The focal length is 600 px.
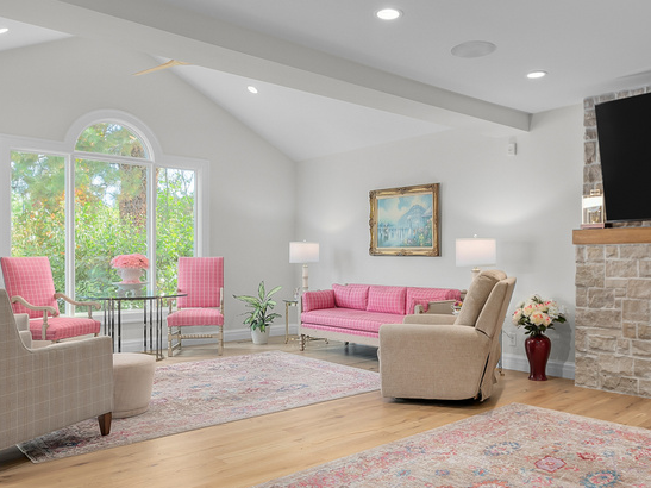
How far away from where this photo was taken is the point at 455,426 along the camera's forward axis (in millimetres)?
3745

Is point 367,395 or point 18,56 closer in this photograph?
point 367,395

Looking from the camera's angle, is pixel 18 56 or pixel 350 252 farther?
pixel 350 252

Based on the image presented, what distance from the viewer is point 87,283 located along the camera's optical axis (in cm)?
707

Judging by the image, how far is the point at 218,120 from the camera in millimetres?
8035

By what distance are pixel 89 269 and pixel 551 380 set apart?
5110 millimetres

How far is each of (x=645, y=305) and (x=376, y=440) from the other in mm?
2527

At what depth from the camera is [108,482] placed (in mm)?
2987

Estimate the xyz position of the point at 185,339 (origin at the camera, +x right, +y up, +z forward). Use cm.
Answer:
(-171, -119, 762)

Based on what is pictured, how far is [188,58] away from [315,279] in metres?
4.92

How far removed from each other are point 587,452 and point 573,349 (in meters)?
2.29

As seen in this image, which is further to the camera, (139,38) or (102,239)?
(102,239)

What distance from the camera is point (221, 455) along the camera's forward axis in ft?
10.9

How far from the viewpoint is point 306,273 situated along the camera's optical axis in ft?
26.0

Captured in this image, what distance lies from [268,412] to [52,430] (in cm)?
140

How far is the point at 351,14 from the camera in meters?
3.53

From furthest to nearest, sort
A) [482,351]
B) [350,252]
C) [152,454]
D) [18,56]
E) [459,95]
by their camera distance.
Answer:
[350,252] > [18,56] > [459,95] > [482,351] > [152,454]

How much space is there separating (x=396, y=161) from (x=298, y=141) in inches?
62.5

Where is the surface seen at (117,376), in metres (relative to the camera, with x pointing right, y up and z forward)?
(-1.35, -0.87, 4.07)

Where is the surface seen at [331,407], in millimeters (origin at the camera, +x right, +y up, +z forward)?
(53, -1180, 4339)

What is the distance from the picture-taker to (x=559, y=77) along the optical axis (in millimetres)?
4592

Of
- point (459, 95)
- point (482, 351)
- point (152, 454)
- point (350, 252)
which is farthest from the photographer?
point (350, 252)

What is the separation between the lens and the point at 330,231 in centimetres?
819
